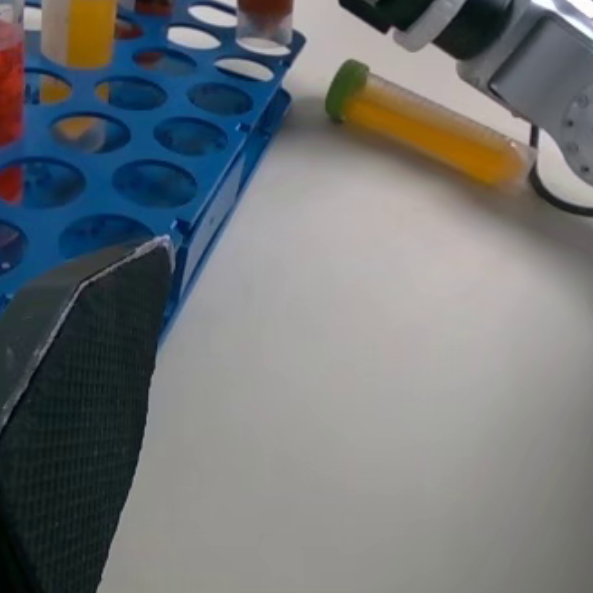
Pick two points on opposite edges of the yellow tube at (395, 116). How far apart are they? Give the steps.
Physical span ≈ 11.1 cm
Endpoints: (330, 84), (516, 177)
Span in the image = √((516 − 330)² + (177 − 84)²) = 208 px
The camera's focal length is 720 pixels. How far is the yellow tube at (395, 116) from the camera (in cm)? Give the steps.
Depth = focal length × physical span / span in the image = 720 × 11.1 / 208 = 38.4 cm
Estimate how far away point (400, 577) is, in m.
0.19
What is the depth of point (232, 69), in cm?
33.3
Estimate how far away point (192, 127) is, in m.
0.28
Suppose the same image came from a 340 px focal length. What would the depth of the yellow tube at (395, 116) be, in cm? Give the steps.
Depth = focal length × physical span / span in the image = 340 × 11.1 / 208 = 18.1 cm
